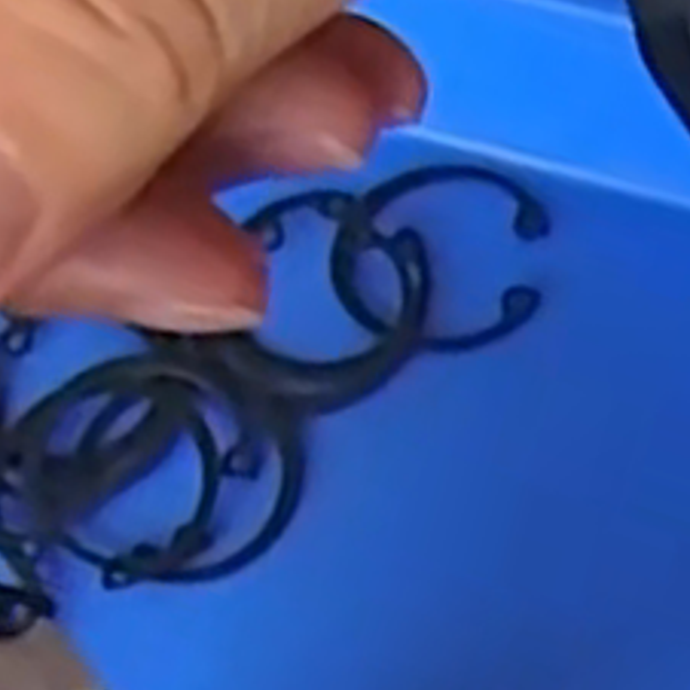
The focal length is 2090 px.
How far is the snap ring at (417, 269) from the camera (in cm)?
34.2
